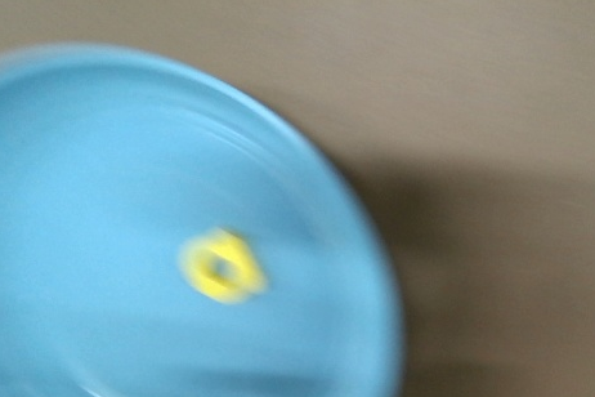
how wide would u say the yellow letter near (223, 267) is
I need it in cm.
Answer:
Best guess: 2.8 cm.
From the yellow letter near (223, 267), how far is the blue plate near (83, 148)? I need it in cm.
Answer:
About 6.6 cm apart.
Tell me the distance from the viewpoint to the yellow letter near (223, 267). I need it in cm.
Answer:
Maybe 19.3 cm.
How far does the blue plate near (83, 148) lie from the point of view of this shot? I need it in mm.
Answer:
It's about 182 mm away.
